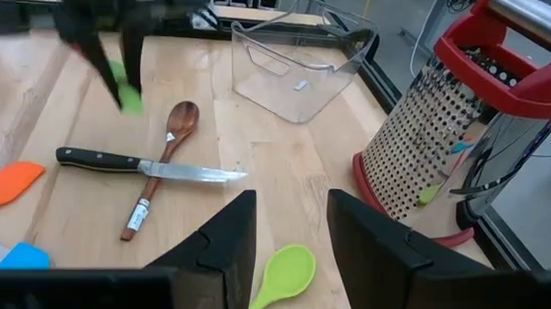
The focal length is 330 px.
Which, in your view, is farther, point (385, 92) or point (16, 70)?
point (385, 92)

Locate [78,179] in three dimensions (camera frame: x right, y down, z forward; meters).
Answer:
(-0.225, 0.029, 0.360)

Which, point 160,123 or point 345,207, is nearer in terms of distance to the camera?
point 345,207

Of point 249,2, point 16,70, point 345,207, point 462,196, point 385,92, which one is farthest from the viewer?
point 249,2

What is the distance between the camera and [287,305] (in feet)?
1.019

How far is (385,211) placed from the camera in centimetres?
38.9

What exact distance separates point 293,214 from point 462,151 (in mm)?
187

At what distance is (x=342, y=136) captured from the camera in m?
0.515

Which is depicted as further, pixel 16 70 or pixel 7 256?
pixel 16 70

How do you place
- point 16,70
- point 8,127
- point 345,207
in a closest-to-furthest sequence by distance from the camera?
1. point 345,207
2. point 8,127
3. point 16,70

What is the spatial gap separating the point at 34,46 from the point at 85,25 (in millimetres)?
386

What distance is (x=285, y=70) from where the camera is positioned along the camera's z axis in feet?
1.525

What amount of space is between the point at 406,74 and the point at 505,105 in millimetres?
2666

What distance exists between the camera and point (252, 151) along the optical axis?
45.1 cm

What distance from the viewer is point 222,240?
6.9cm

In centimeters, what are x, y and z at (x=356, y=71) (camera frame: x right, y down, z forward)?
(15.7, -16.2, 64.5)

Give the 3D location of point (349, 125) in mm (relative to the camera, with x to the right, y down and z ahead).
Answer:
(119, -48, 538)

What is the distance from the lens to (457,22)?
1.039 ft

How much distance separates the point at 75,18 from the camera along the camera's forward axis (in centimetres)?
24.7

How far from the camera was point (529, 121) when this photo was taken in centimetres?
27.8

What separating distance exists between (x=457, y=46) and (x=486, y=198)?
0.158 meters

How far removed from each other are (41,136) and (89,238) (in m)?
0.171
